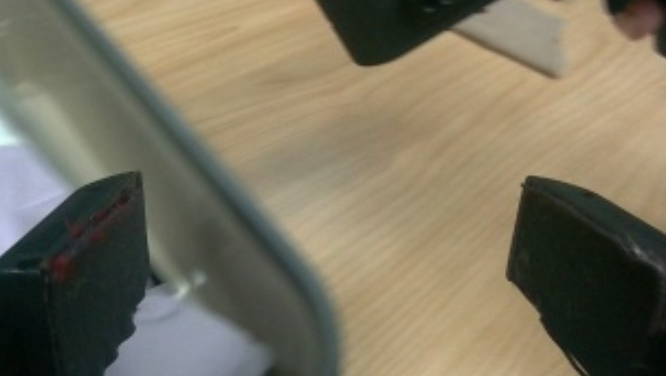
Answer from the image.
depth reading for the surface at (398, 86):
0.346m
the surface at (524, 100) depth estimate:
0.369m
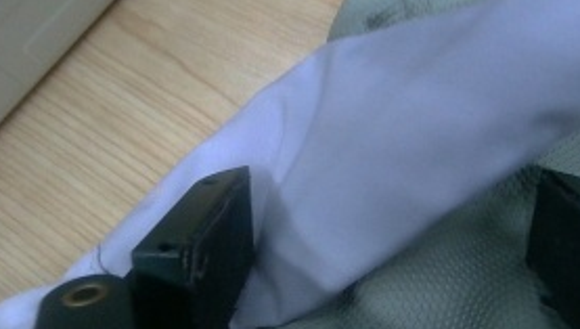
depth reading for the surface at (348, 76):
0.096m
the surface at (266, 262) depth estimate:
0.097m
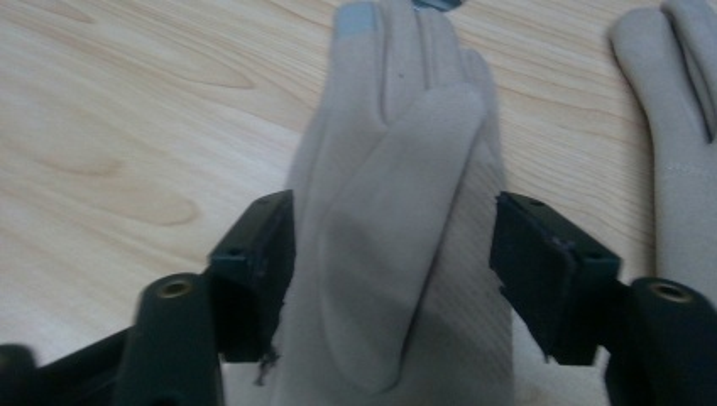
depth reading for the beige glove at (406, 195):
0.127m
the surface at (396, 132) depth estimate:
0.136m
